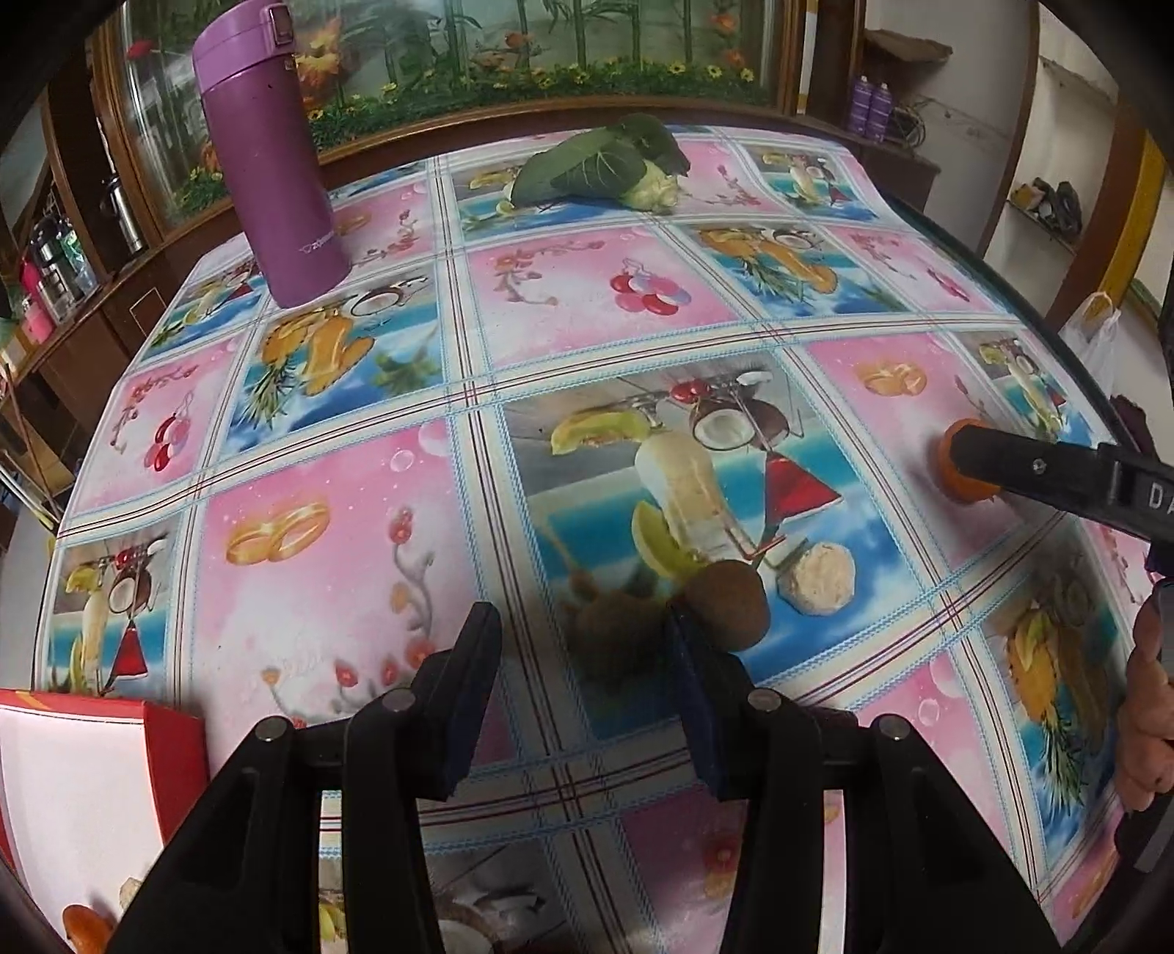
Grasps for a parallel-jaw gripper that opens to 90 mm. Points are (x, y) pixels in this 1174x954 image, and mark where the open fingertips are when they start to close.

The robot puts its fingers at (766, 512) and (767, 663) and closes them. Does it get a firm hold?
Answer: No

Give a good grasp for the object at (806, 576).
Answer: [[770, 539], [854, 638]]

